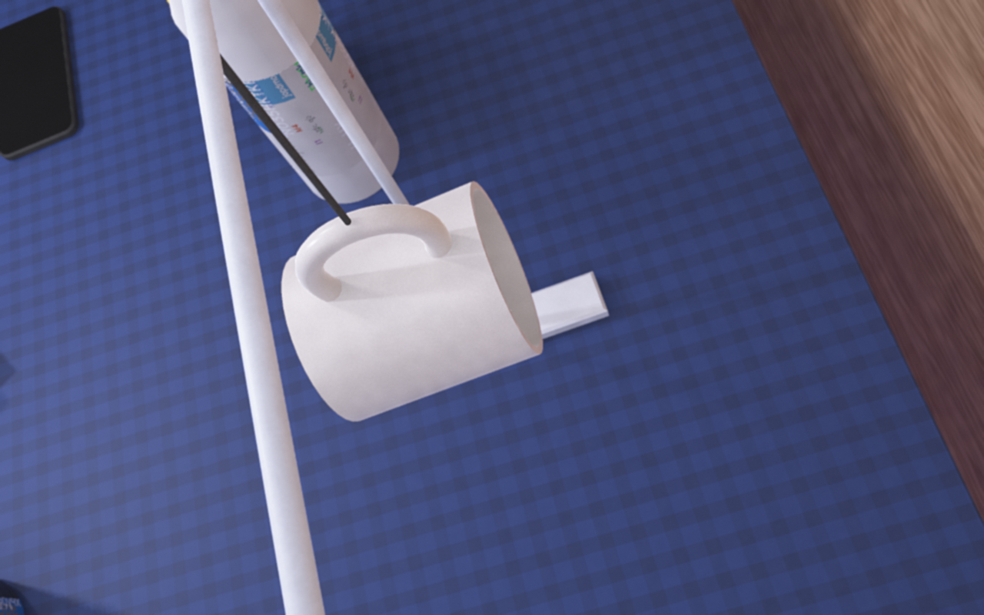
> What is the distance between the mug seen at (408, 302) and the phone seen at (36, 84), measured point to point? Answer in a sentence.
The segment joining the mug seen at (408, 302) and the phone seen at (36, 84) has a length of 0.599 m.
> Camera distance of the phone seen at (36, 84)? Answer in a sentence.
The distance between the camera and the phone seen at (36, 84) comes out to 0.750 m.
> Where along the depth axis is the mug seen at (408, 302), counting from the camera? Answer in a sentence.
The z-distance from the camera to the mug seen at (408, 302) is 0.313 m.
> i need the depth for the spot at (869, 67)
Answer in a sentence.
In this image, the depth of the spot at (869, 67) is roughly 0.667 m.
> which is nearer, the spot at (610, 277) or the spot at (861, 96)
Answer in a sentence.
Comparing the spot at (610, 277) with the spot at (861, 96), the nearer to the camera is the spot at (610, 277).
